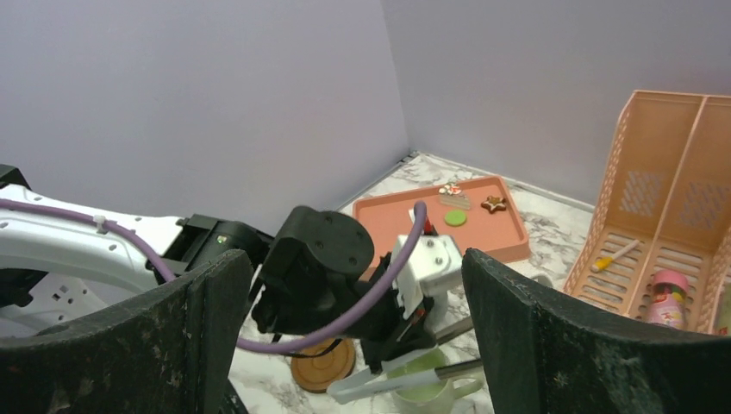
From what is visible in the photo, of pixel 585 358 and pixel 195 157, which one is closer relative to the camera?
pixel 585 358

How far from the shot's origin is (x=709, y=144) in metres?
0.516

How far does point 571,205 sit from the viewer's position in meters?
0.773

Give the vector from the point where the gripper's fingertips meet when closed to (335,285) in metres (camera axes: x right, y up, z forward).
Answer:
(-0.018, -0.036, 0.124)

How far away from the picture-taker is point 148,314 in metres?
0.084

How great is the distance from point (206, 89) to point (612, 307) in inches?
30.94

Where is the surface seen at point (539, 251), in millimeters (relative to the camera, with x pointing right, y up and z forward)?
(323, -79, 700)

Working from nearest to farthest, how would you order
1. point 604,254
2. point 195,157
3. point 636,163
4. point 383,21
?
point 636,163 < point 604,254 < point 195,157 < point 383,21

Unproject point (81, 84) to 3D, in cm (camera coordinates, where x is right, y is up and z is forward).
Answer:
(-43.9, 19.2, 56.7)

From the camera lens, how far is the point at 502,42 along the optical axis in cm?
71.4

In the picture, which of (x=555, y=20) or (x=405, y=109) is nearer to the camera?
(x=555, y=20)

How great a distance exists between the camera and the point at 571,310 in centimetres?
8.3

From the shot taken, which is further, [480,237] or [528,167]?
[528,167]

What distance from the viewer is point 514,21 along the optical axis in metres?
0.675

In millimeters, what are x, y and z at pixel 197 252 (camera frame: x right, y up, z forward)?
(-136, -34, 300)

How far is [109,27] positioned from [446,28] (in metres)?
0.614

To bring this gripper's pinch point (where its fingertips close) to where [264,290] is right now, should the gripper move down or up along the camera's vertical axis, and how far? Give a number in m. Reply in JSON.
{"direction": "down", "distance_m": 0.046}

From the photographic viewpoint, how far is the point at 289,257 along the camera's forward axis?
27.0 cm

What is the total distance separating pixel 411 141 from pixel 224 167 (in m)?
0.542

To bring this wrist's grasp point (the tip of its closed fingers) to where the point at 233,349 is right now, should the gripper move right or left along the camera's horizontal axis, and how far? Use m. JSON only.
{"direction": "left", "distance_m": 0.041}

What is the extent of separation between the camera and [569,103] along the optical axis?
0.682m

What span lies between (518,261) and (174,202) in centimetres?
66.4

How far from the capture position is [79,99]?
1.876ft

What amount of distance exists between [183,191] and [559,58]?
73.7 centimetres

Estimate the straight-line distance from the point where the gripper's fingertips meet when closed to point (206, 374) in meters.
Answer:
0.065

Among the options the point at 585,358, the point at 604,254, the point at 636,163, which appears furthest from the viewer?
the point at 604,254

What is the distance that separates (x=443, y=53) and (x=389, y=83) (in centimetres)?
18.7
